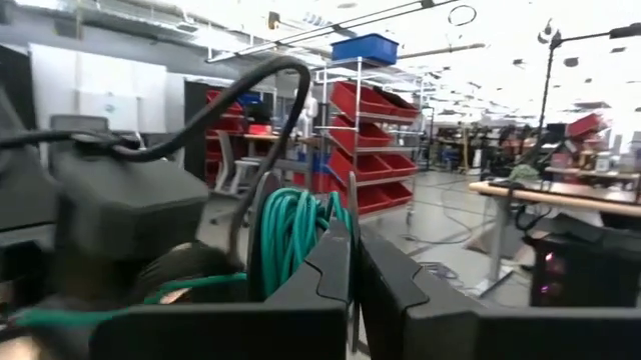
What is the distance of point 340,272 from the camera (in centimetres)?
7.0

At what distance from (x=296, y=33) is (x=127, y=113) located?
2.633m

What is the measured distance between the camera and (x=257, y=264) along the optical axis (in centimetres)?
11.0

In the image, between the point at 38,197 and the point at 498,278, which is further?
the point at 498,278

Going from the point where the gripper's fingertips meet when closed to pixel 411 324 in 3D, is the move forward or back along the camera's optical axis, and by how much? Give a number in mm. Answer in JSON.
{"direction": "back", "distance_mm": 53}

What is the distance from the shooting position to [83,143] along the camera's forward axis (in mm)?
169

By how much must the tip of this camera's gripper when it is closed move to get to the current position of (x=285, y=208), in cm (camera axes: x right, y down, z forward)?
(-2.3, -0.9, 0.3)

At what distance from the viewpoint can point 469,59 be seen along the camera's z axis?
5073 mm

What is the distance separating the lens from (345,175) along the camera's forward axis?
3.168 metres

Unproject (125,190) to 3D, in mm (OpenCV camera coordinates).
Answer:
(-93, 4, 152)

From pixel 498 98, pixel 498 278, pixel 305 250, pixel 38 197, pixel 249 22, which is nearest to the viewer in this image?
pixel 305 250

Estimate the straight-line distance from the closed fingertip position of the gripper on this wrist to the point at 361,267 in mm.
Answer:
22

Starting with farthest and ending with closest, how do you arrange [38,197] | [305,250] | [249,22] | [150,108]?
[249,22] > [150,108] > [38,197] > [305,250]

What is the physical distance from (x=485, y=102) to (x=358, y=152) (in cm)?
367.9

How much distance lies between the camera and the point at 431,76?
539.5 centimetres

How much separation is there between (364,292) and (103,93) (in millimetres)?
4690

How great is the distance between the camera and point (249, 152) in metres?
4.003

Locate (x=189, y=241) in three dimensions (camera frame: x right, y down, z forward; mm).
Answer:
(-73, 33, 178)

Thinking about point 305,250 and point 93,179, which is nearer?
point 305,250

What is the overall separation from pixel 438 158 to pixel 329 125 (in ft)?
11.314

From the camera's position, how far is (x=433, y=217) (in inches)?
166.38

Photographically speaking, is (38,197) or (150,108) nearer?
(38,197)

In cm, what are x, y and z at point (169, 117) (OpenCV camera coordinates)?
(-214.3, -90.9, 454.3)

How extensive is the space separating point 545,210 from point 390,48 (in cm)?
188.5

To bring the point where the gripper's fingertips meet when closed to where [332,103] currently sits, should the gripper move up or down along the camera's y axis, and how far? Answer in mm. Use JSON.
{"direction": "up", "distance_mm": 805}

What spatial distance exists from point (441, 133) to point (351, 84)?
3.336 meters

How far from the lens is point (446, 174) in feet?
19.797
